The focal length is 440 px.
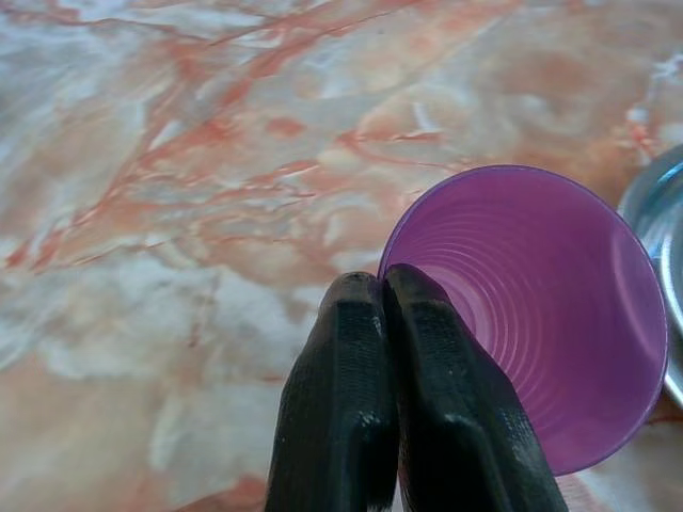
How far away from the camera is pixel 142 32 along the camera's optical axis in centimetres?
37.5

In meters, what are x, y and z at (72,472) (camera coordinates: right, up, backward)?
(-0.111, -0.090, -0.177)

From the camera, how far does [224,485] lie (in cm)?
16.8

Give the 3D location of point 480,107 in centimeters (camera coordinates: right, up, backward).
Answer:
(9.2, 9.8, -28.0)

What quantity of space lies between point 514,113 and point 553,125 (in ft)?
0.081

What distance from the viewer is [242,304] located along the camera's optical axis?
0.213m

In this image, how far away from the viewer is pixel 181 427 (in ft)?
0.599

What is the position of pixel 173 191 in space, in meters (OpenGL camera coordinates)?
(-0.103, 0.039, -0.262)

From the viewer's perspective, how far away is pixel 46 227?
0.256 metres

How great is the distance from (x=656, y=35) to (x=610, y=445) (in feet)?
1.097

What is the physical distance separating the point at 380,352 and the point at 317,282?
0.153 meters

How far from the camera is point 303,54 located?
33.2cm

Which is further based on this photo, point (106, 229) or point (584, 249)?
point (106, 229)

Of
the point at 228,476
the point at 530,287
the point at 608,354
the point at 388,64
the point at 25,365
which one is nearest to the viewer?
the point at 608,354

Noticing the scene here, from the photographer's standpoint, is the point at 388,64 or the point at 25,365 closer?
the point at 25,365

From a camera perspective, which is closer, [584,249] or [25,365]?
[584,249]

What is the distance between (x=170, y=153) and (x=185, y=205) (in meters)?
0.051

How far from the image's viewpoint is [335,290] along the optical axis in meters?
0.086

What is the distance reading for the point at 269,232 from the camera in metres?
0.237

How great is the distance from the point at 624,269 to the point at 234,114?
25.9 centimetres

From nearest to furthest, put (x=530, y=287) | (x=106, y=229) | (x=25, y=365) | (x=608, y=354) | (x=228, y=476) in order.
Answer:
(x=608, y=354)
(x=530, y=287)
(x=228, y=476)
(x=25, y=365)
(x=106, y=229)

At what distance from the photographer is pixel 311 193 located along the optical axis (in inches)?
9.84

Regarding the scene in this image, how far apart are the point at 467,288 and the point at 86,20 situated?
43.7 cm
